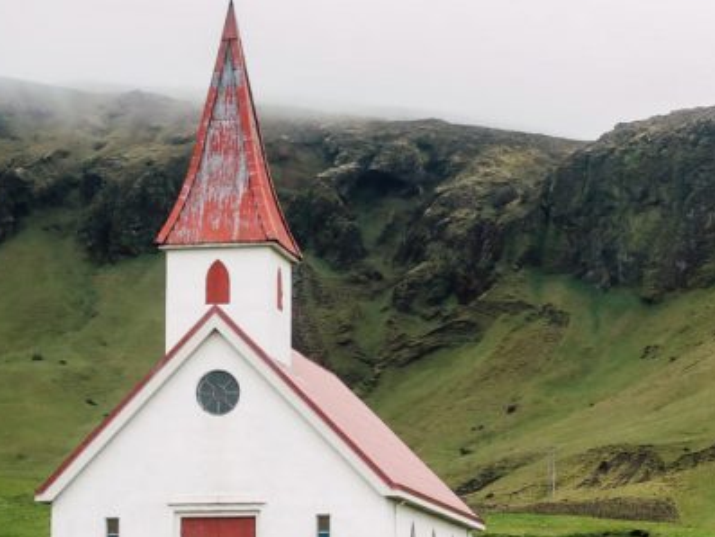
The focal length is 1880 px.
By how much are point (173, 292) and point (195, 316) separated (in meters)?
0.70

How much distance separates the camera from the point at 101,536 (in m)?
35.8

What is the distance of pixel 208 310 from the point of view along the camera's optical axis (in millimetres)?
37473

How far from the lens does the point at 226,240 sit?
128 feet

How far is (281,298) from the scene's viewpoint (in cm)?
3928

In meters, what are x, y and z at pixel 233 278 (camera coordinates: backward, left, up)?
(-38.96, 2.58, -0.21)

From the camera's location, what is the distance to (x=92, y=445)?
35.7 m

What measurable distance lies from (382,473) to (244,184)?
7871 mm

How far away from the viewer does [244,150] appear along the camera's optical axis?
40.0m

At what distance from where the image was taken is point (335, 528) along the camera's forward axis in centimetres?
3514

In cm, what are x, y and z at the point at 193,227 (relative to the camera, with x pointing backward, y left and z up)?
(-3927, 343, 84)

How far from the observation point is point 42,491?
3645 cm

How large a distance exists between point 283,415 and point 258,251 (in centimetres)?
466

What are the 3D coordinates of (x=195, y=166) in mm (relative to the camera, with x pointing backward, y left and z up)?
(-39919, 3449, 2159)

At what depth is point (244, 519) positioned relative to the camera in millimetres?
35333
